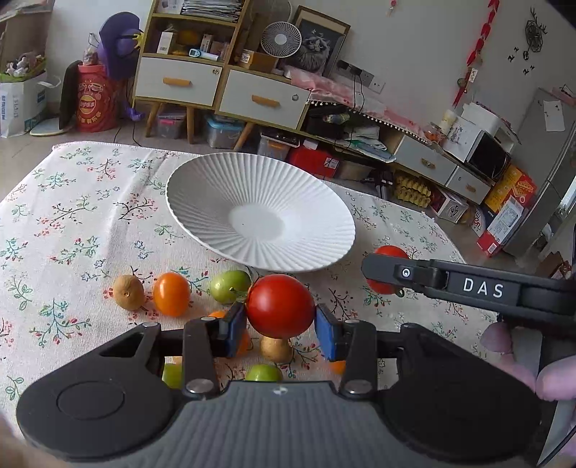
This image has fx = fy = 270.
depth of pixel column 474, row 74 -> 109.2 centimetres
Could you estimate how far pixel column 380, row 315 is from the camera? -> 27.1 centimetres
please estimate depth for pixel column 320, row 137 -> 115.1 centimetres
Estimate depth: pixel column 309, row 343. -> 21.6 centimetres
